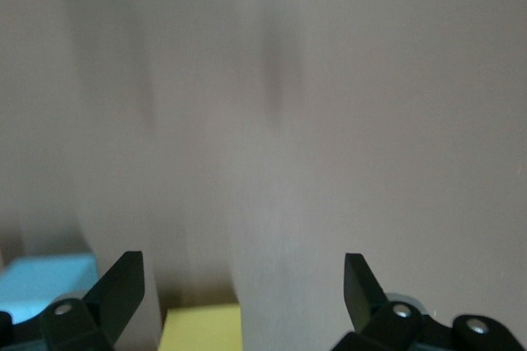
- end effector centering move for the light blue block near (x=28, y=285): 0.159 meters left / 0.046 meters down
